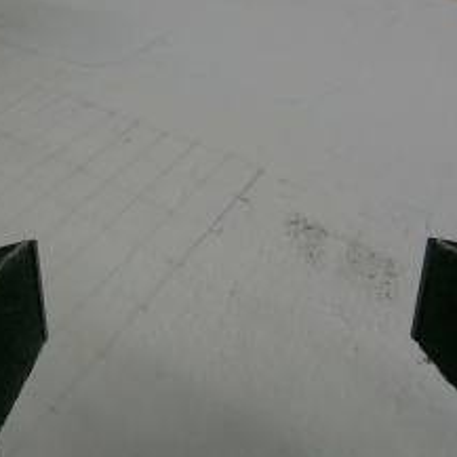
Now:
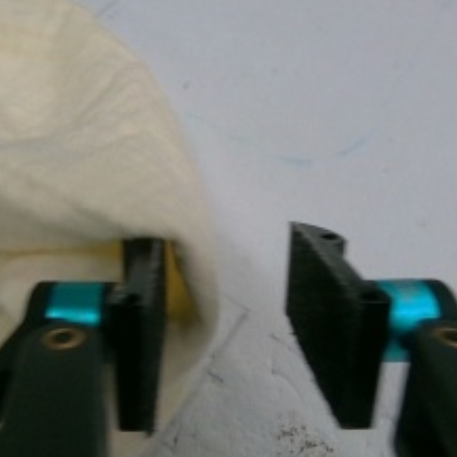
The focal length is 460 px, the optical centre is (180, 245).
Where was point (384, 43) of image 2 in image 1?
[352, 44]
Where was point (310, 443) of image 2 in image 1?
[309, 226]
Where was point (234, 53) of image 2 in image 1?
[249, 55]
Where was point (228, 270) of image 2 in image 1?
[250, 151]
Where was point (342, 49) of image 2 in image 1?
[322, 49]
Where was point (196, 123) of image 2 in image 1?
[225, 87]
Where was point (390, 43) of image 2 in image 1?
[356, 44]
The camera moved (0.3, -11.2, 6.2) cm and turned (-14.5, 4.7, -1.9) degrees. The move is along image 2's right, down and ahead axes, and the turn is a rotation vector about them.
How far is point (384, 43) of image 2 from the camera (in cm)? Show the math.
Match in image 1: (352, 44)
Lens distortion: small
Corrected for the turn = (352, 44) rotated by (14.5, -4.7, 1.9) degrees = (343, -100)
Shift in y = -100 - 43 = -143 px
Pixels from centre = -100 - 245 = -345 px
Depth = (focal length × move down - pixels from centre × move ahead) / shift = (460 × (-11.2) - (-345) × 6.2) / (-143) = (-5152 - (-2139)) / (-143) = -3013 / (-143) = 21.1 cm
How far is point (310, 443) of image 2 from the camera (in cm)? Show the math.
Match in image 1: (309, 226)
Lens distortion: small
Corrected for the turn = (309, 226) rotated by (14.5, -4.7, 1.9) degrees = (276, 111)
Shift in y = 111 - 443 = -332 px
Pixels from centre = 111 - 245 = -134 px
Depth = (focal length × move down - pixels from centre × move ahead) / shift = (460 × (-11.2) - (-134) × 6.2) / (-332) = (-5152 - (-830.8)) / (-332) = -4321.2 / (-332) = 13.0 cm
